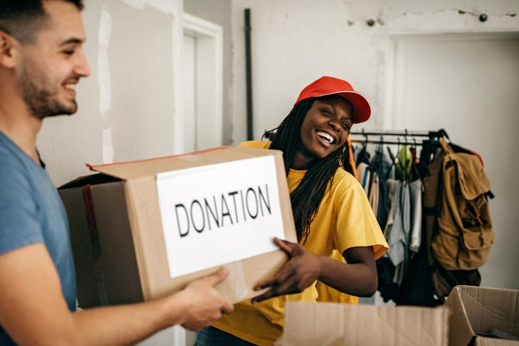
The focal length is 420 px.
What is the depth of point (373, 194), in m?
2.266
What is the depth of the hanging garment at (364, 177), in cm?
229.1
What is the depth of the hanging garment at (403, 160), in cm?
237.5
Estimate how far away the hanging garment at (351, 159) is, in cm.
213.8
